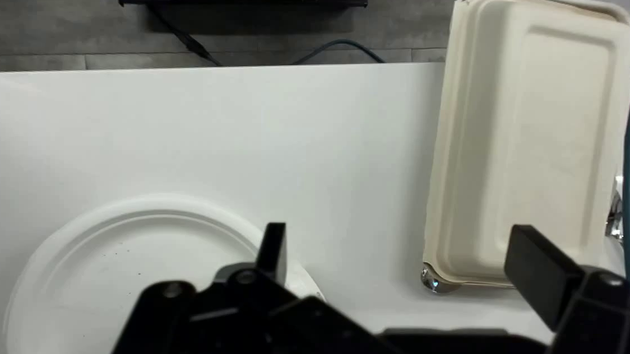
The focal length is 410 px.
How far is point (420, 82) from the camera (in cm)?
36.2
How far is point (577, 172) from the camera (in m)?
0.309
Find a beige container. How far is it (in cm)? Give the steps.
Pixel: (545, 139)
Opposite edges: (437, 135), (622, 159)
Span in the image = sqrt((622 - 437)^2 + (159 - 135)^2) = 187 px
Physical span ≈ 14.1 cm
Depth = focal length * physical span / span in the image = 410 * 14.1 / 187 = 30.9 cm
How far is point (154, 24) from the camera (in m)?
1.113
